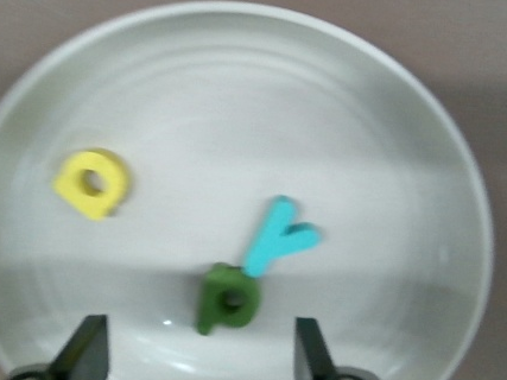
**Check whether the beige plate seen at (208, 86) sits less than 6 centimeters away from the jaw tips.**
no

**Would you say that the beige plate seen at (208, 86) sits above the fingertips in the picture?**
yes

